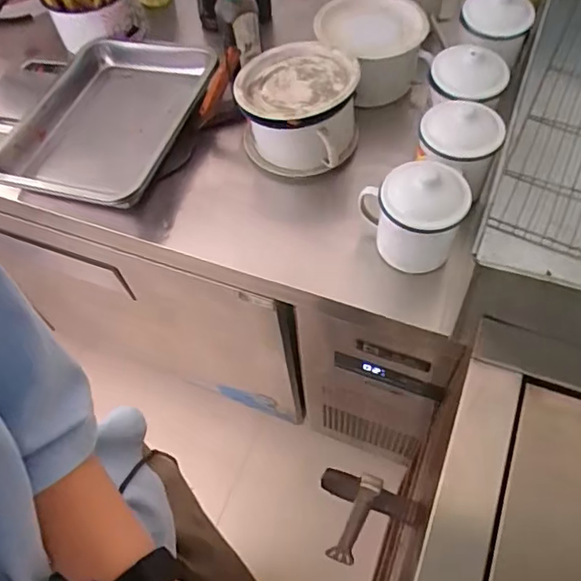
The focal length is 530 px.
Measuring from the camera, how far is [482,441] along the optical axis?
1.752 ft

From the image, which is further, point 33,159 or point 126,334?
point 126,334

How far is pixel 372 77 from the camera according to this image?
0.825 m

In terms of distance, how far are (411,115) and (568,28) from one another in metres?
0.344

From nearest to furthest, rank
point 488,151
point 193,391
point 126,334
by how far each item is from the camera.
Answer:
point 488,151 < point 126,334 < point 193,391

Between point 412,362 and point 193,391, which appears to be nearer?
point 412,362

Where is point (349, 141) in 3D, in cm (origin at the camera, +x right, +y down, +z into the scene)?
(8.8, -22.2, 79.2)

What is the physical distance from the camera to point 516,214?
0.748 meters

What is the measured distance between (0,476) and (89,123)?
934 mm

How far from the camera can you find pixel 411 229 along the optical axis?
621 millimetres

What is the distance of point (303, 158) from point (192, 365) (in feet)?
2.011

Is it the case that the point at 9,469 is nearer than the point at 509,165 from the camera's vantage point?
Yes

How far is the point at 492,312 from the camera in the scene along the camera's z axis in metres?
0.558

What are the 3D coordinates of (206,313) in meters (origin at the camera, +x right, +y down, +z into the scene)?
(-0.144, 0.040, 0.904)

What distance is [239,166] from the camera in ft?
2.738

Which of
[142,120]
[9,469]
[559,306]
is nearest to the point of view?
[9,469]

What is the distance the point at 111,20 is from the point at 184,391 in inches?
35.75

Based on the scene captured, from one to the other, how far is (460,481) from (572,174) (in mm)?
490

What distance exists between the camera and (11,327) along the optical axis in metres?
0.289

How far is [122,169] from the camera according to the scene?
1089 millimetres

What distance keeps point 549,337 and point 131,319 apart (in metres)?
0.811

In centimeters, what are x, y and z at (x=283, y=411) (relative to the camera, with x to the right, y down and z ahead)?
(-1.5, 27.4, 120.0)

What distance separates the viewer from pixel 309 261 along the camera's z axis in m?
0.795
